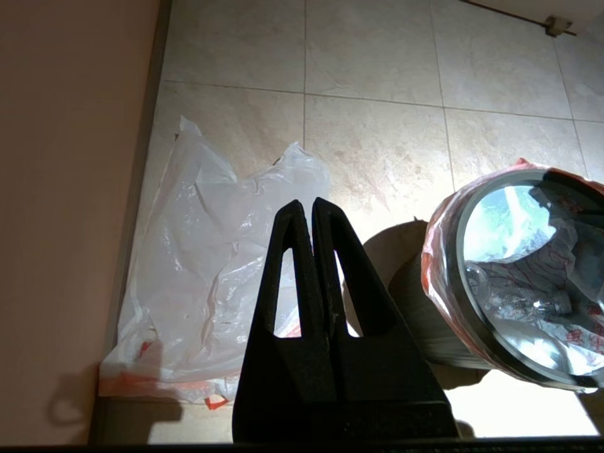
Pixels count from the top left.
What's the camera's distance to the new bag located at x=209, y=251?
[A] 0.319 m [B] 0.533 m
[B] 0.533 m
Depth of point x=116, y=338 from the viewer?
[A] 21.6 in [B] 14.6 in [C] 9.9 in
[A] 21.6 in
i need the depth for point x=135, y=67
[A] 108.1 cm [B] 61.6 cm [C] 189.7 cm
[B] 61.6 cm
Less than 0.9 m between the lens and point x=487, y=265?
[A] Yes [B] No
[A] Yes
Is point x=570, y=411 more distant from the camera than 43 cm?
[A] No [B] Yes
[B] Yes
